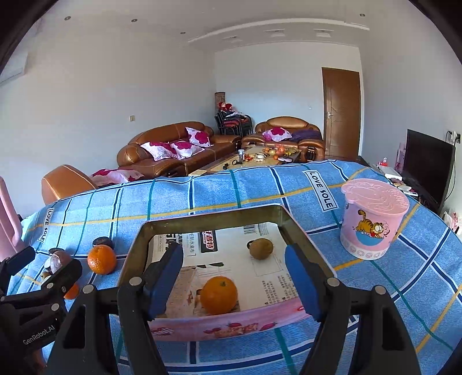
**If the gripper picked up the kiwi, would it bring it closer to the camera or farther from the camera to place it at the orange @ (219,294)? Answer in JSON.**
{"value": "closer"}

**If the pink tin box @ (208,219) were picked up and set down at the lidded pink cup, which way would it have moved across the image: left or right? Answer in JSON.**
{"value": "right"}

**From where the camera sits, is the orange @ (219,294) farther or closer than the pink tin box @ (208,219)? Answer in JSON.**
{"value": "closer"}

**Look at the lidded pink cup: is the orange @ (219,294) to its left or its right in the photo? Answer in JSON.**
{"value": "left"}

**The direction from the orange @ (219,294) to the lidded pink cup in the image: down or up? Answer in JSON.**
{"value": "up"}

